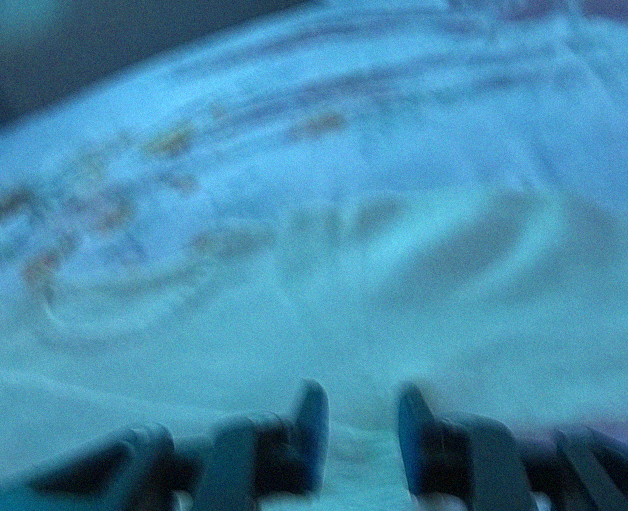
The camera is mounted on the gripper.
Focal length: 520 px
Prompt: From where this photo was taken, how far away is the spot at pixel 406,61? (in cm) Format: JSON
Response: {"result_cm": 52.7}

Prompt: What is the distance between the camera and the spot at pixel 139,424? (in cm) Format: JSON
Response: {"result_cm": 23.7}

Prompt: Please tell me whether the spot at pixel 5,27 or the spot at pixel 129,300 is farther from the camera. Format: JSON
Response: {"result": "spot at pixel 5,27"}

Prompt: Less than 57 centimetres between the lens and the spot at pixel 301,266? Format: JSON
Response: {"result": true}

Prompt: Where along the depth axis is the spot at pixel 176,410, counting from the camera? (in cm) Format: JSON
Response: {"result_cm": 23.8}

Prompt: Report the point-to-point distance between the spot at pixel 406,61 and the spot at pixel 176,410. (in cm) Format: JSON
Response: {"result_cm": 43.4}

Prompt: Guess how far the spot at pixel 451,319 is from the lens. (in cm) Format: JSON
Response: {"result_cm": 23.3}

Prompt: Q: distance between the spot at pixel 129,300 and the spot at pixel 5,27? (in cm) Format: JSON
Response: {"result_cm": 187.0}

